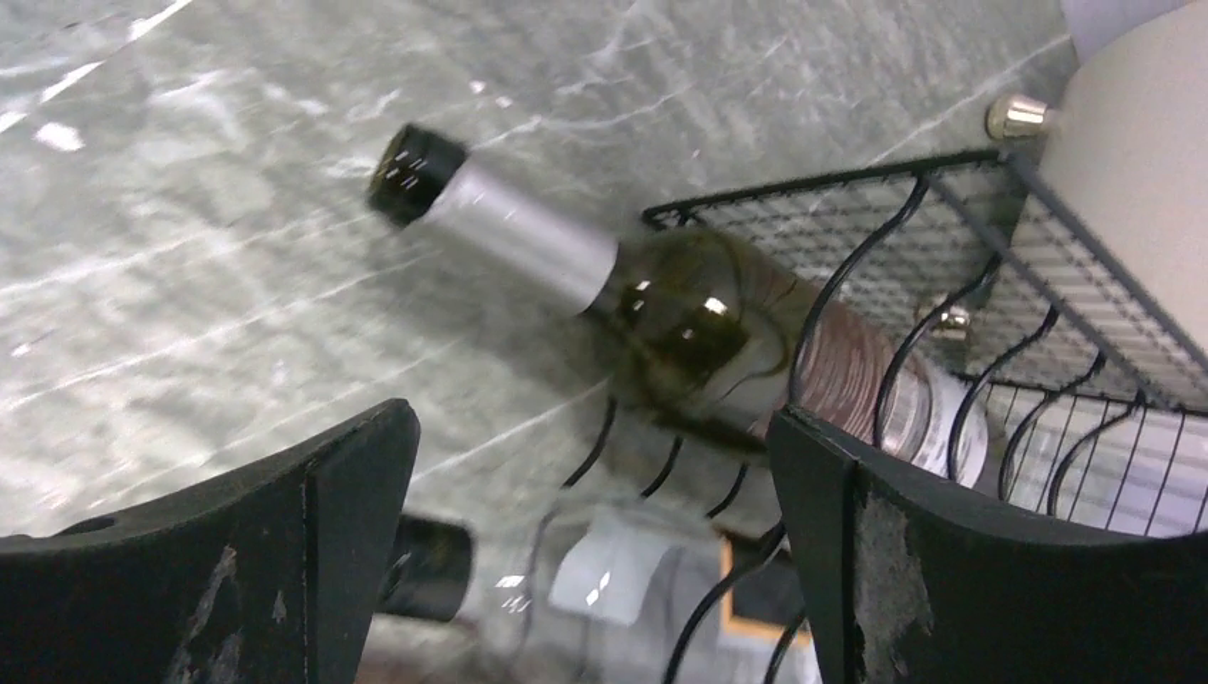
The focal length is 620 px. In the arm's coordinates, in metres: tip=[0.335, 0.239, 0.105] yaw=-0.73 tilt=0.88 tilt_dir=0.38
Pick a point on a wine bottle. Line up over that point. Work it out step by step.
Wine bottle: at (698, 302)
Where the gripper would land: (479, 364)
Offset right in the image ≈ 0.052 m
Offset up in the image ≈ 0.025 m
Image right, in the arm's axes = (cos(yaw), sin(yaw)) = (cos(-0.73), sin(-0.73)) = (0.745, -0.667)
Image up, in the arm's axes = (-sin(yaw), cos(yaw)) = (0.667, 0.745)
Move = offset right * image right + offset up * image up = 0.052 * (0.745, -0.667) + 0.025 * (0.667, 0.745) = (0.055, -0.016) m
Goal = tip + move = (0.335, 0.239) + (0.055, -0.016) = (0.390, 0.223) m
Distance to move = sqrt(0.055^2 + (-0.016)^2) = 0.057 m
Lined up before moving (within 0.02 m)? 0.057 >= 0.02, so no
